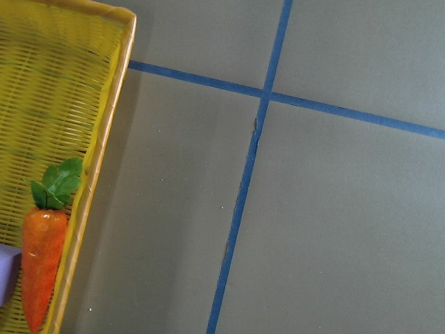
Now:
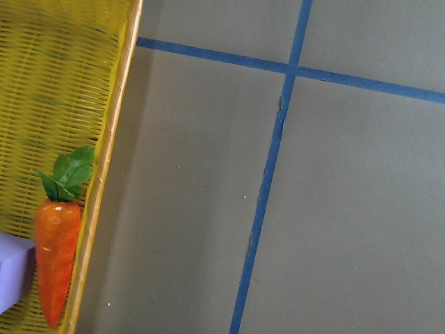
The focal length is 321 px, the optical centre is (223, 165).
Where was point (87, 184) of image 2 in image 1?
[74, 193]
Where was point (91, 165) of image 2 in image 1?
[79, 175]
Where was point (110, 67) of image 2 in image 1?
[101, 86]
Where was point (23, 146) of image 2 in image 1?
[13, 156]
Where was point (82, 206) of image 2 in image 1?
[68, 214]
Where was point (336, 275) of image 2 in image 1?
[303, 279]
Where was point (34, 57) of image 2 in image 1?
[28, 74]
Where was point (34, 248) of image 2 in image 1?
[20, 254]
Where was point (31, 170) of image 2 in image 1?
[19, 179]
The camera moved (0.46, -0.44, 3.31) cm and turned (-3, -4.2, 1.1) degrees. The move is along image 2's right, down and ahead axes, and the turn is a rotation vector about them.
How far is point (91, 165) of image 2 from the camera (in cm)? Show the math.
Same point in image 1: (79, 175)
Lens distortion: small
With the camera's turn undone = (79, 175) rotated by (3, 4.2, -1.1) degrees = (107, 161)
Disparity in x = 107 − 91 = 16 px
Pixels from centre = 107 − 223 = -116 px
Depth = (focal length × move right − pixels from centre × move ahead) / disparity = (321 × 0.46 − (-116) × 3.31) / 16 = (147.66 − (-383.96)) / 16 = 531.62 / 16 = 33.2 cm
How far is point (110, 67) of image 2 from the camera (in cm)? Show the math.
Same point in image 1: (101, 86)
Lens distortion: small
With the camera's turn undone = (101, 86) rotated by (3, 4.2, -1.1) degrees = (124, 72)
Disparity in x = 124 − 110 = 14 px
Pixels from centre = 124 − 223 = -99 px
Depth = (focal length × move right − pixels from centre × move ahead) / disparity = (321 × 0.46 − (-99) × 3.31) / 14 = (147.66 − (-327.69)) / 14 = 475.35 / 14 = 34.0 cm
